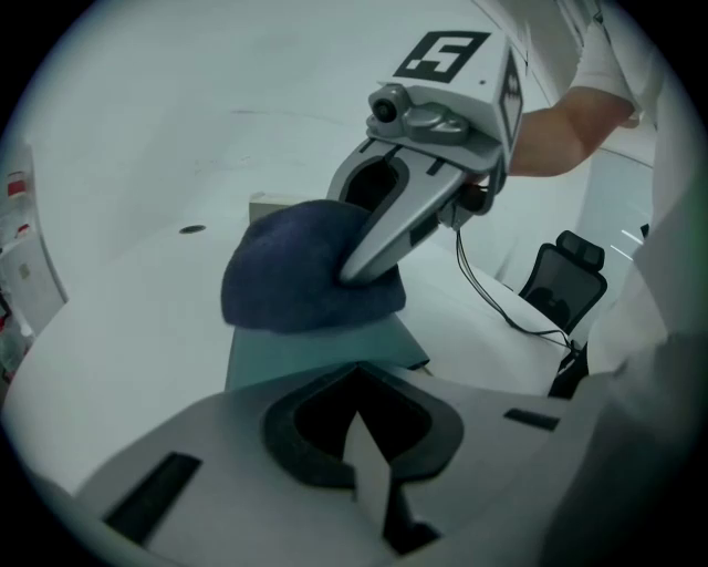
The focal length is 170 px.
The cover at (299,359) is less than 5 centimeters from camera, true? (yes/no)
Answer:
No.
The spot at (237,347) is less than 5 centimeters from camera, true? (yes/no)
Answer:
No.
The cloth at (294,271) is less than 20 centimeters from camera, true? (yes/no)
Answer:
Yes.
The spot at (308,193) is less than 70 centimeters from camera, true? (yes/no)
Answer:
Yes.
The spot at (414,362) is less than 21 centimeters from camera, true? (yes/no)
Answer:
Yes.
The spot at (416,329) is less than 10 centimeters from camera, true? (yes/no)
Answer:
No.
